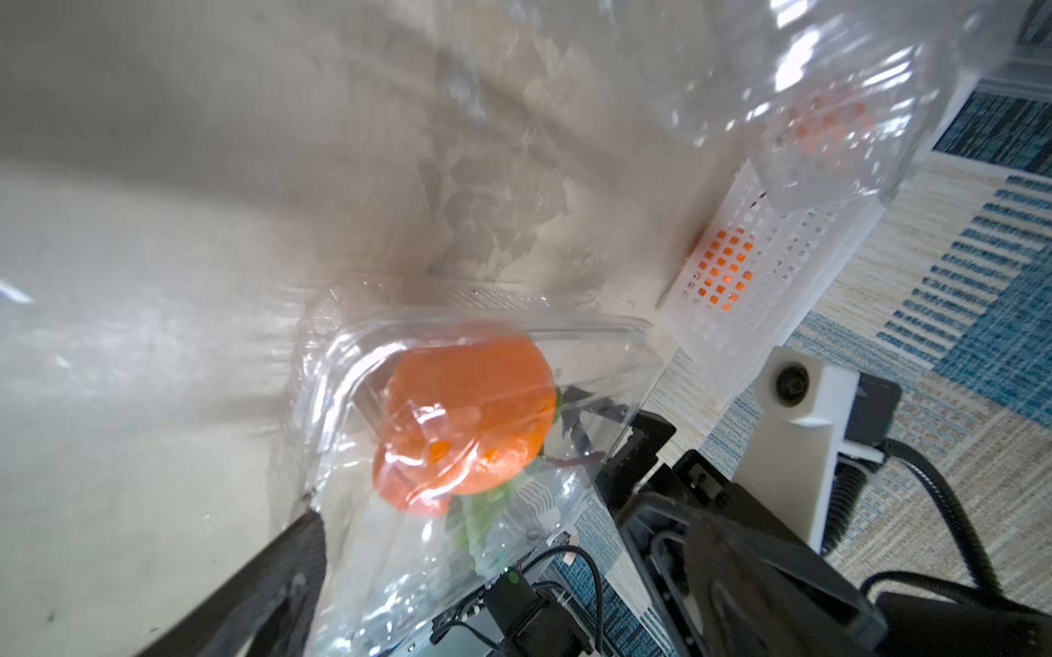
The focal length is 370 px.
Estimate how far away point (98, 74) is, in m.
0.08
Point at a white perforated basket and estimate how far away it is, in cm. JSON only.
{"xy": [765, 261], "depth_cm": 31.8}
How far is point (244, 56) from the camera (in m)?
0.09
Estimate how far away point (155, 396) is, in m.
0.12
